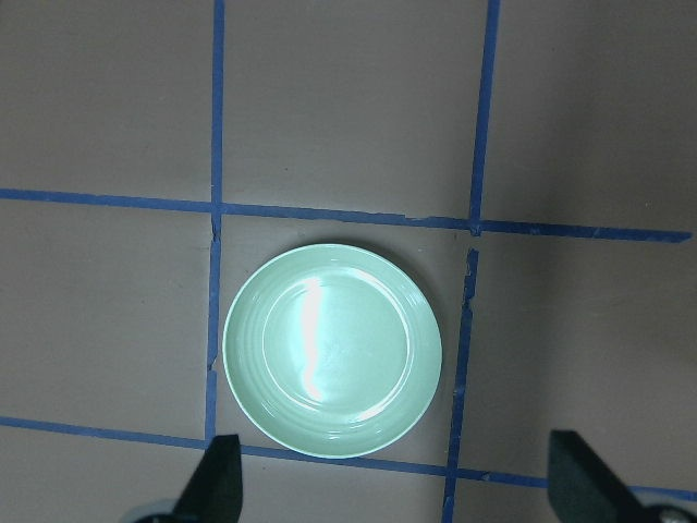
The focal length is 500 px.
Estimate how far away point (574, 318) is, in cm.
46.2
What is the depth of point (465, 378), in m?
0.480
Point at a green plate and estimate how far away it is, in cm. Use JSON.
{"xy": [332, 348], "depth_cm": 48.3}
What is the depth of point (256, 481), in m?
0.515
